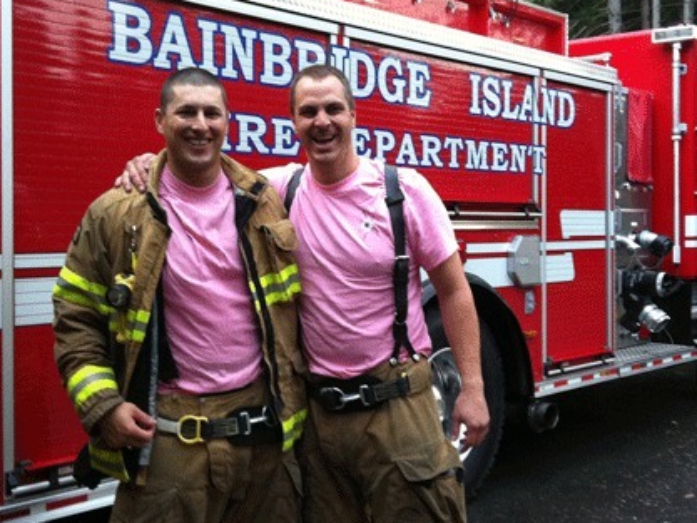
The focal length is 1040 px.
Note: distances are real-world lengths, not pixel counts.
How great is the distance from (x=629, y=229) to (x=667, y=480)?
5.85 ft

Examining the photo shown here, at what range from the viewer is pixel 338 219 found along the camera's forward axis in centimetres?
288

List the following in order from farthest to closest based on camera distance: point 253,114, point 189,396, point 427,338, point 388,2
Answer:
1. point 388,2
2. point 253,114
3. point 427,338
4. point 189,396

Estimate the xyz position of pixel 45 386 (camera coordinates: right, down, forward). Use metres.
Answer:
(-0.97, 0.40, 3.30)

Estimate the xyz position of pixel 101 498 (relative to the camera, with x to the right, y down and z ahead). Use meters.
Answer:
(-0.82, 0.79, 3.44)

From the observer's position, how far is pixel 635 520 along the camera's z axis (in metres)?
5.16

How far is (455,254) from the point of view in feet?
9.73

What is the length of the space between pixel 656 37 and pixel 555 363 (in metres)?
2.69

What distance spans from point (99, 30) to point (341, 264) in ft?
4.14

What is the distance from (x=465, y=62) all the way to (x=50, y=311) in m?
2.66

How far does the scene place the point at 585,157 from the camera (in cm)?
607

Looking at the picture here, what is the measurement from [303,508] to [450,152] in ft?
8.25

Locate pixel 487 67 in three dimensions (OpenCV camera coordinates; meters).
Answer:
(0.70, -0.98, 5.28)

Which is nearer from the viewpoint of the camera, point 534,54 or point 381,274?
point 381,274

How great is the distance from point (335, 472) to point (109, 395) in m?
0.74

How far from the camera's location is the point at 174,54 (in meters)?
3.70

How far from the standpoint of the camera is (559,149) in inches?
230

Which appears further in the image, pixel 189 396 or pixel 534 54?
pixel 534 54

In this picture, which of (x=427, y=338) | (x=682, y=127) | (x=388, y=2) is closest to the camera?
(x=427, y=338)

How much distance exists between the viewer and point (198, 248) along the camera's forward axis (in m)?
2.67

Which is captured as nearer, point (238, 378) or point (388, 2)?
point (238, 378)

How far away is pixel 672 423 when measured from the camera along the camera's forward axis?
741 cm

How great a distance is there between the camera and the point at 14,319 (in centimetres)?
320
